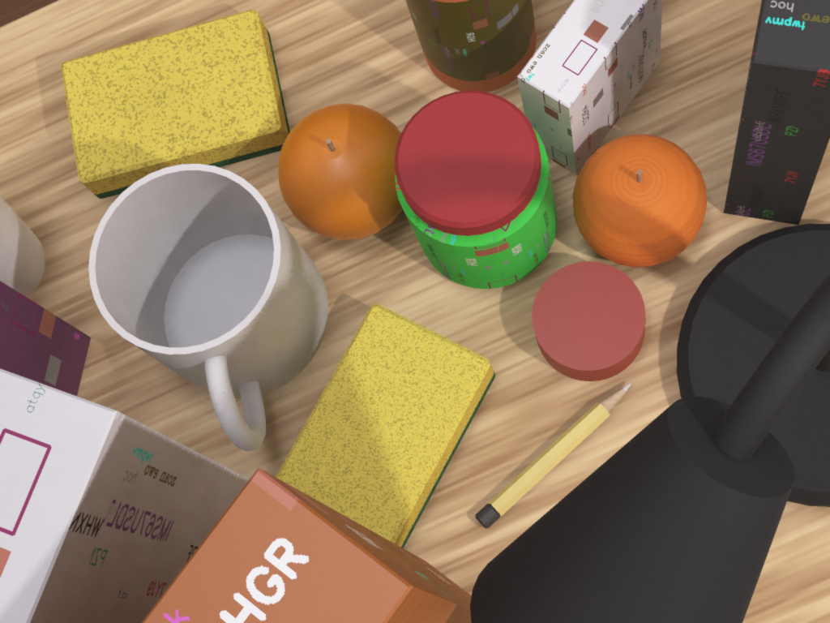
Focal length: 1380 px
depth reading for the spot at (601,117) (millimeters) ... 662
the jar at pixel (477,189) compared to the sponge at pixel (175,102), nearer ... jar
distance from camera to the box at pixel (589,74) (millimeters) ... 607
